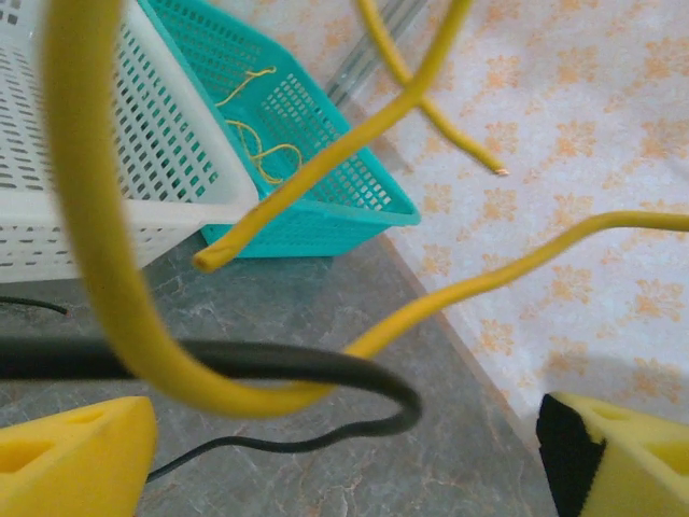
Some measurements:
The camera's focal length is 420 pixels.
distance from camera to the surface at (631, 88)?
That's 510 millimetres.
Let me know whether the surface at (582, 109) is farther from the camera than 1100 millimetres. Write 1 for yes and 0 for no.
0
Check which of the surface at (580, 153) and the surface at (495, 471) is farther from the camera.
I think the surface at (580, 153).
